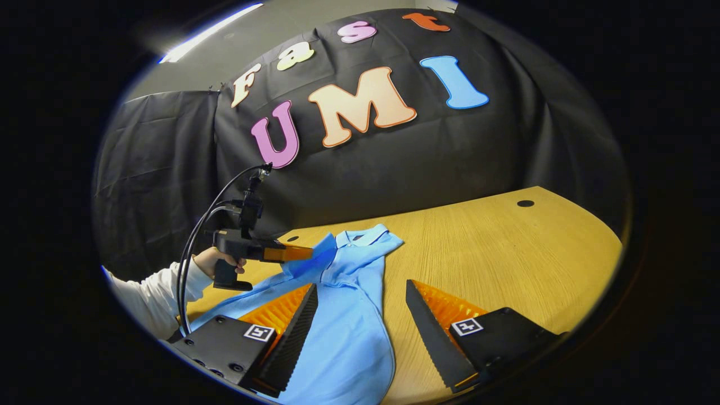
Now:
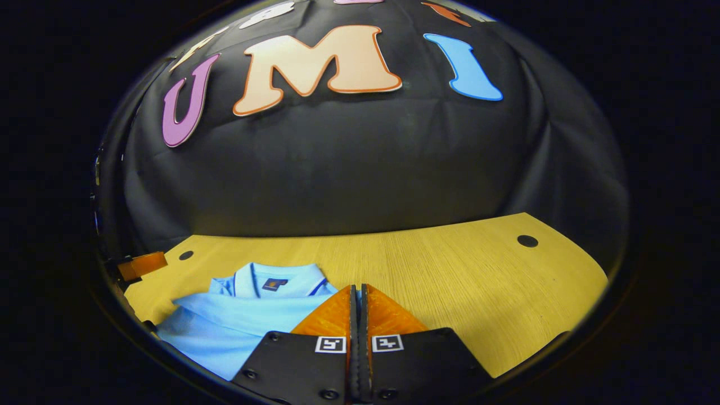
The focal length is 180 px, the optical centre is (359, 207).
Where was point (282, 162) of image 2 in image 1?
[359, 172]
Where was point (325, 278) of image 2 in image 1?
[386, 230]
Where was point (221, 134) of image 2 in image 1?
[316, 158]
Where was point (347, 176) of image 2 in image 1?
[398, 176]
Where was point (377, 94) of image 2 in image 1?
[404, 124]
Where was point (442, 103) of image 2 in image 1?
[445, 119]
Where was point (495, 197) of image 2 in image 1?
[503, 177]
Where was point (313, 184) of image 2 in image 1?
[379, 182]
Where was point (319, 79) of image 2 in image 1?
[368, 120]
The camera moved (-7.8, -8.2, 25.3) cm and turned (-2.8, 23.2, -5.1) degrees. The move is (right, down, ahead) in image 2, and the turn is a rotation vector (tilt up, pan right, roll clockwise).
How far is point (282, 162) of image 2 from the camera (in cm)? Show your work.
In image 1: (359, 172)
Lens distortion: too large to triangulate
Depth by eye ≈ 33.9 cm
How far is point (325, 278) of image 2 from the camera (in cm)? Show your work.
In image 1: (386, 230)
Lens distortion: too large to triangulate
Depth by eye ≈ 26.5 cm
